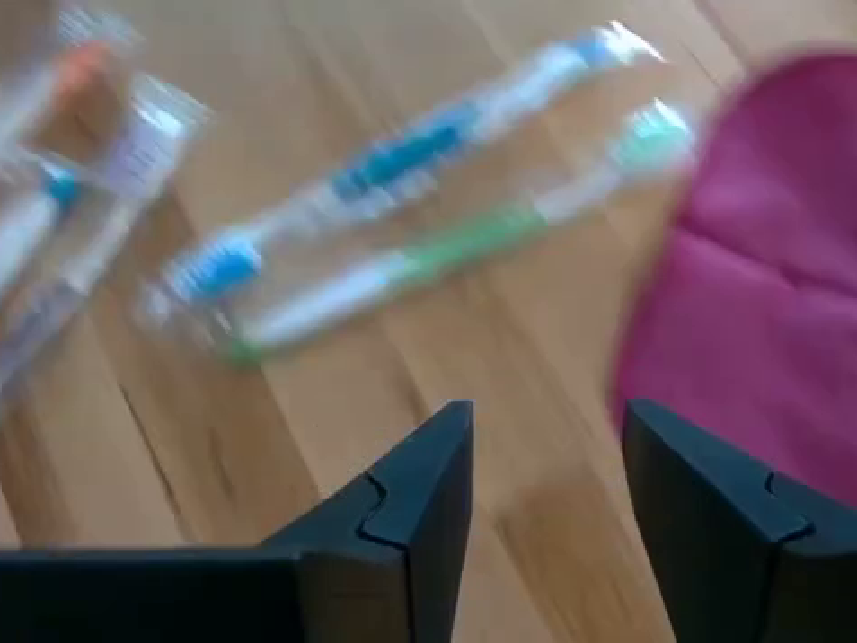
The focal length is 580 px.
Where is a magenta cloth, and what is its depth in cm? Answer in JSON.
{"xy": [847, 334], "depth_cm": 20.4}
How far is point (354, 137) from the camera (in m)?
0.224
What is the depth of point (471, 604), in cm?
18.3
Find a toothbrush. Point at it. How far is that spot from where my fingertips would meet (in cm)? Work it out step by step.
Where the fingertips would meet: at (559, 417), depth ~ 10.9 cm
Toothbrush: at (653, 142), depth ~ 22.9 cm
Forward = object depth - fingertip depth = 22.9 - 10.9 = 12.0 cm
Right of the fingertips ~ 4.9 cm
Down from the fingertips ~ -8.7 cm
Distance = sqrt(forward**2 + right**2 + down**2) = sqrt(12.0**2 + 4.9**2 + (-8.7)**2) = 15.6 cm
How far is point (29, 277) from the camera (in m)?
0.201
